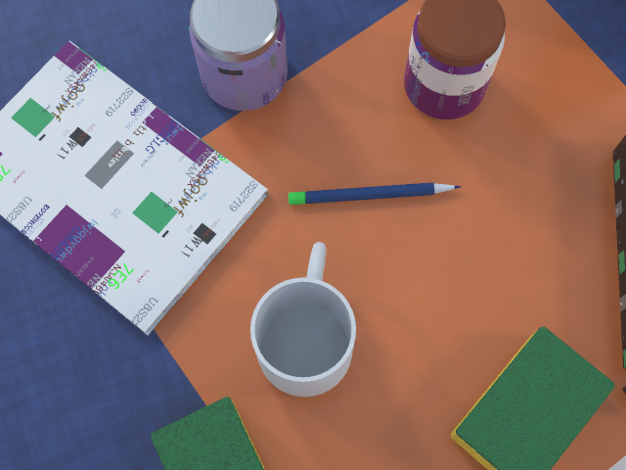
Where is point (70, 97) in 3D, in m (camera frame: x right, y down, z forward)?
(-0.202, -0.115, 0.772)

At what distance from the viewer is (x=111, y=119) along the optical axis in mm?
766

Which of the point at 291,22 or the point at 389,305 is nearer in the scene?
the point at 389,305

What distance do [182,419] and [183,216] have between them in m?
0.165

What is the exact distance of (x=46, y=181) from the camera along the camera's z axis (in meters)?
0.750

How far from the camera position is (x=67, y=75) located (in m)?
0.779

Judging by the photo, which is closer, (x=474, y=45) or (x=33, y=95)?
(x=474, y=45)

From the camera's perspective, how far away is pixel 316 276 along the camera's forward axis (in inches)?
26.31

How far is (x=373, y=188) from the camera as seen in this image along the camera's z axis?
0.750m

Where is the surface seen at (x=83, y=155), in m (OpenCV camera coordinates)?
(-0.187, -0.065, 0.757)

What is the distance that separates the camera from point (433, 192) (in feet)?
2.461

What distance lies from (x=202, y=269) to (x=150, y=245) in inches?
1.81

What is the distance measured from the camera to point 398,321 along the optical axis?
2.383ft

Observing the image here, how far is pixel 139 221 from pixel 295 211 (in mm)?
126

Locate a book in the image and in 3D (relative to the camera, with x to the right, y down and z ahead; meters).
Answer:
(116,186), at (-0.158, -0.039, 0.748)

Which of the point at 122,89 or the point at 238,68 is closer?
the point at 238,68

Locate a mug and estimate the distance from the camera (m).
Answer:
(304,332), 0.720 m

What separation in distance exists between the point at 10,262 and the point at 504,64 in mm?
443

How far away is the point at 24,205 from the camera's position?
2.441 feet
